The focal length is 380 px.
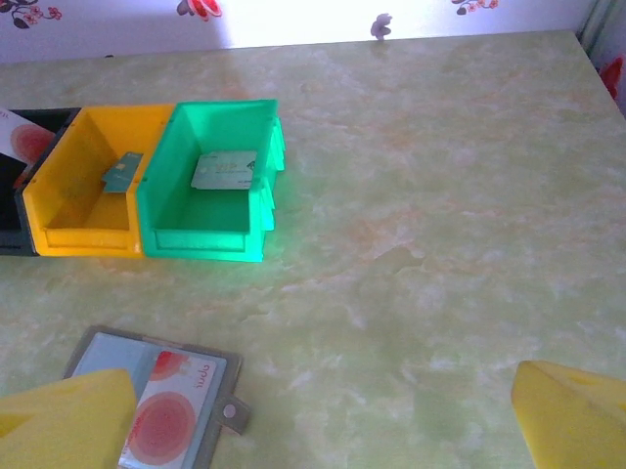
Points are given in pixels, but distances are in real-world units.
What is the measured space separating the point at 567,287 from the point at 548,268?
0.93 inches

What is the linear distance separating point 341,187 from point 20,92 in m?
0.598

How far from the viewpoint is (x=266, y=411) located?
312mm

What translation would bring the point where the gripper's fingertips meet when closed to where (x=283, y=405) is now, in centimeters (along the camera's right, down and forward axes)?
(-2.9, 10.5, 22.1)

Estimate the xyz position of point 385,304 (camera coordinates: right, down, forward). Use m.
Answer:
(0.066, 0.065, 0.357)

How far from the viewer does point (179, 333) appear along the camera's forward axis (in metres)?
0.360

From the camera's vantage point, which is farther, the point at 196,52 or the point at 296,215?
the point at 196,52

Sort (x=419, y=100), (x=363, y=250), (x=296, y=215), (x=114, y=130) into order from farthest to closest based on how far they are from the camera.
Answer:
(x=419, y=100)
(x=114, y=130)
(x=296, y=215)
(x=363, y=250)

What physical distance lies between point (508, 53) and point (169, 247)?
1.816 feet

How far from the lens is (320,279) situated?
0.378 metres

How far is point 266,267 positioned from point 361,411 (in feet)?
0.541

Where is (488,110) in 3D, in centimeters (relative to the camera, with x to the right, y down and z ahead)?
(22.7, -16.4, 49.8)

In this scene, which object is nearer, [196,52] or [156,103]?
[156,103]

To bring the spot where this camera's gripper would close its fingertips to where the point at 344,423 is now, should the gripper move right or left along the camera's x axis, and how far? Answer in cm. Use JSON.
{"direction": "right", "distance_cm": 2.1}

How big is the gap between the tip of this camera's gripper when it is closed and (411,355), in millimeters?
257

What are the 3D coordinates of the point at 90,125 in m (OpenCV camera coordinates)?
(-0.272, -0.133, 0.456)

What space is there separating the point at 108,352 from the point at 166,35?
1.778 feet

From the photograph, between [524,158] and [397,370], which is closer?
[397,370]

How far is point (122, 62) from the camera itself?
2.182ft

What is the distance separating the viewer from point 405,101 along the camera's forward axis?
52.5 centimetres

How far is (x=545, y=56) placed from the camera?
555 millimetres

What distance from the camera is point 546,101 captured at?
49.8 centimetres

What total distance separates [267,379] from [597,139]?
0.464 m

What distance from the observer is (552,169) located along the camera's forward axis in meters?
0.430

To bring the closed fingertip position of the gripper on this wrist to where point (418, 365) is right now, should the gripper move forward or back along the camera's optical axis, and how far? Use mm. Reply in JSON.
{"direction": "forward", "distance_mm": 228}

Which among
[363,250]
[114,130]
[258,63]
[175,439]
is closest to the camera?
[175,439]

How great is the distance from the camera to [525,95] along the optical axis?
0.509m
